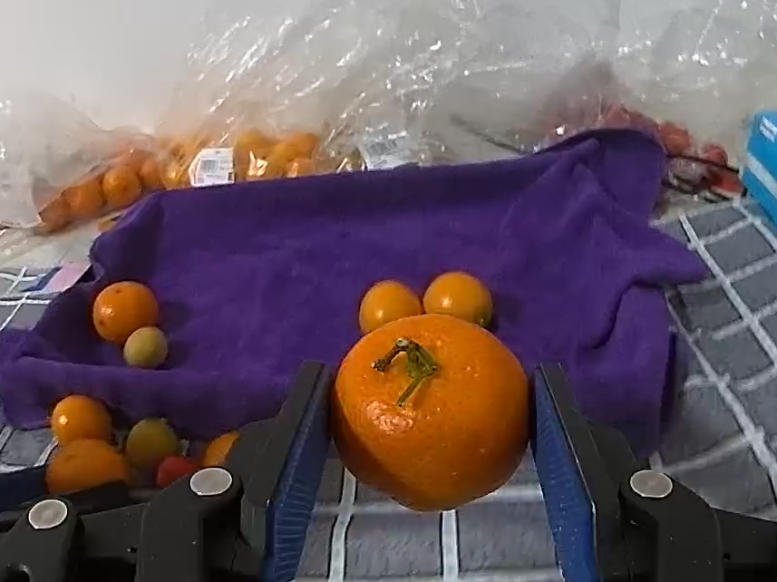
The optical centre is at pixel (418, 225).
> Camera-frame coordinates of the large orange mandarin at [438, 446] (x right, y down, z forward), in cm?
(0.1, 3.8, 9.5)
